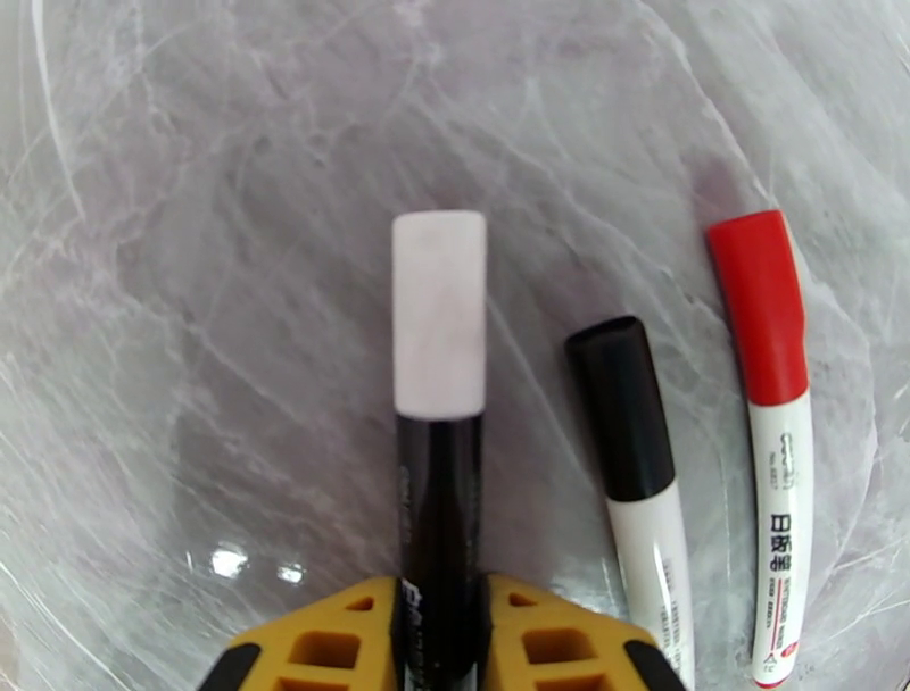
- Approaching the black cap @ 607,354 to sweep it over to the red cap @ 750,246: come at it from the right or left, in camera terms? Format: JSON
- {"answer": "left"}
- If I'm looking into the lens and want the black cap @ 607,354 moved next to the white cap @ 437,246, do I move it to my right or left? Format: JSON
- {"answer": "right"}
- If you reflected this image in a mirror held along its bottom edge, would the reflection show the red cap @ 750,246 to the left or right of the white cap @ 437,246? Format: JSON
- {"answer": "right"}
- In top-left-origin pixel coordinates, is the y of the red cap @ 750,246 minus the y of the black cap @ 607,354 negative or positive? Format: JSON
- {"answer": "negative"}
